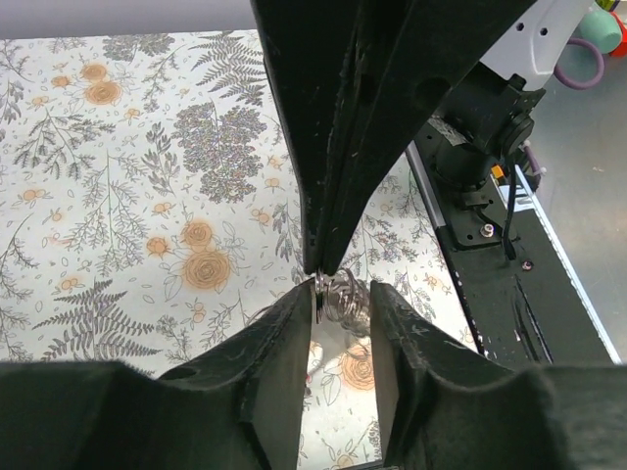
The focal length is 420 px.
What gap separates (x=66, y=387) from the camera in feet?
0.110

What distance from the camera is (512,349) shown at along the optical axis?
37.6 cm

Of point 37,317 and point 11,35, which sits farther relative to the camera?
point 11,35

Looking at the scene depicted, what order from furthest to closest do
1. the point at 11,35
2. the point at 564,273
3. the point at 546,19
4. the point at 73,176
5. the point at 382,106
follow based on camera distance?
the point at 11,35
the point at 73,176
the point at 564,273
the point at 546,19
the point at 382,106

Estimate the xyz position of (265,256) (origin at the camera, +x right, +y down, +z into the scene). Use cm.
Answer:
(-4.7, 2.1, 42.0)

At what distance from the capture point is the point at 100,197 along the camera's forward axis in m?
0.449

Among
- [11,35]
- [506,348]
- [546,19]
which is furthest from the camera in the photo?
[11,35]

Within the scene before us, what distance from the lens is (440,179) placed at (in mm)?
463

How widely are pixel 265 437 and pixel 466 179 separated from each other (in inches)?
16.65

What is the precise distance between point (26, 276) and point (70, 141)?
16.5 cm

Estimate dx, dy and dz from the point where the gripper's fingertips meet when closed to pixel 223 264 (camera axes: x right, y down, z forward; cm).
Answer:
(-9.5, 0.9, 26.5)

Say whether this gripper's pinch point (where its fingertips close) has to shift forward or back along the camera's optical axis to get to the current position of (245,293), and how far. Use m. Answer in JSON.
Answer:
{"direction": "forward", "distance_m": 0.250}

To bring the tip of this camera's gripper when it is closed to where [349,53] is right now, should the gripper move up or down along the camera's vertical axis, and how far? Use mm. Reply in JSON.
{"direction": "up", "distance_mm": 56}

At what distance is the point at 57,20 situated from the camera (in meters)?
0.574

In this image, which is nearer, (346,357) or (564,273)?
(346,357)

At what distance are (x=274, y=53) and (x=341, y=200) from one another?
0.149 feet

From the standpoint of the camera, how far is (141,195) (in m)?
0.452

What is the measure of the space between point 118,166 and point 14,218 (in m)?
0.107

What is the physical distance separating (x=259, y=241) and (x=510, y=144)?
0.253m

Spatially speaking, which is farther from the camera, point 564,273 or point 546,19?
point 564,273

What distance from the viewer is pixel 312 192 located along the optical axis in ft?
0.375

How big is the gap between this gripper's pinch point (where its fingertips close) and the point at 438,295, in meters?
0.281

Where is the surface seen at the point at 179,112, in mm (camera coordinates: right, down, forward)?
(-159, -147, 516)

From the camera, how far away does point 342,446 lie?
33.3 centimetres

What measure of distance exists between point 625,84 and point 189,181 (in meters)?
0.623

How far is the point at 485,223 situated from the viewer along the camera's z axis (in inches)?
17.24

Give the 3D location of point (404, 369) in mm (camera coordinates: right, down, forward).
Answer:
(16, 24, 72)
